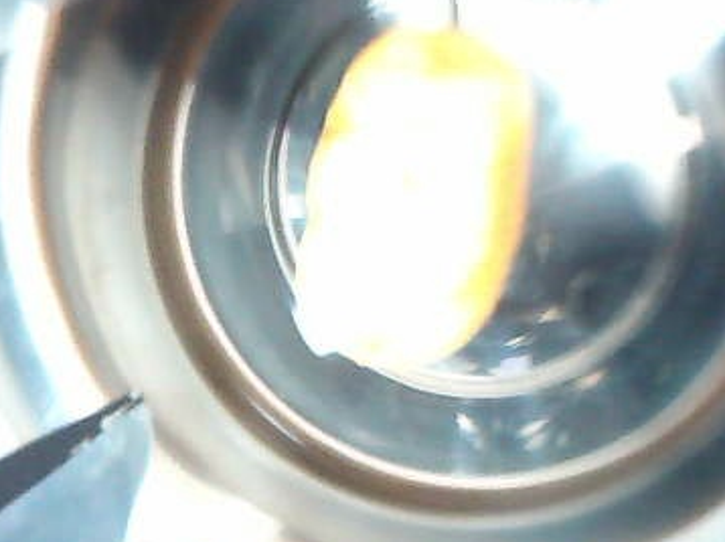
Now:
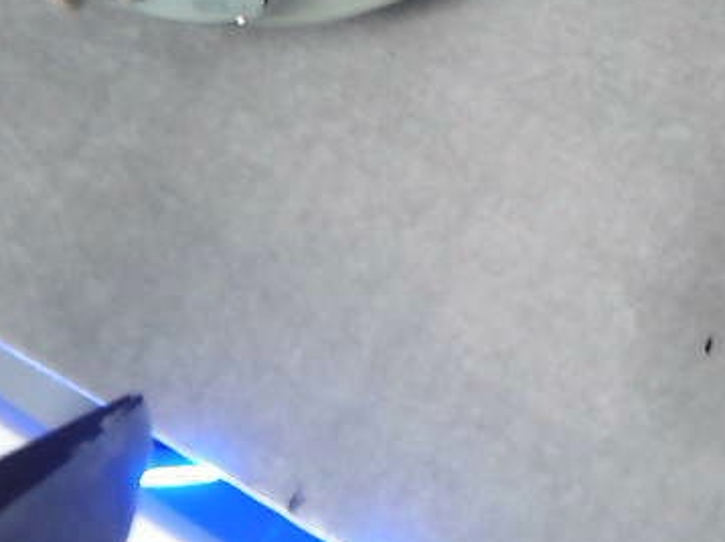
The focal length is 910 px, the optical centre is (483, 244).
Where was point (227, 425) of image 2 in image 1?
out of view
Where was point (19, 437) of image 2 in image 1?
out of view
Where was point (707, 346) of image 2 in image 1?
out of view
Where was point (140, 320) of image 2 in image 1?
out of view
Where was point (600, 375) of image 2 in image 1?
out of view
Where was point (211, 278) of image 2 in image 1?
out of view
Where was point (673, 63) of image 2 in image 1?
out of view
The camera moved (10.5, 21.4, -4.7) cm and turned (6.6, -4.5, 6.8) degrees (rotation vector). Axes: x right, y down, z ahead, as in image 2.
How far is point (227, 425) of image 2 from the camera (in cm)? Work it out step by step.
In image 1: out of view, so can't triangulate
Depth ≈ 35.2 cm
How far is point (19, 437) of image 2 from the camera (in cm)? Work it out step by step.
In image 1: out of view, so can't triangulate
Depth ≈ 36.0 cm
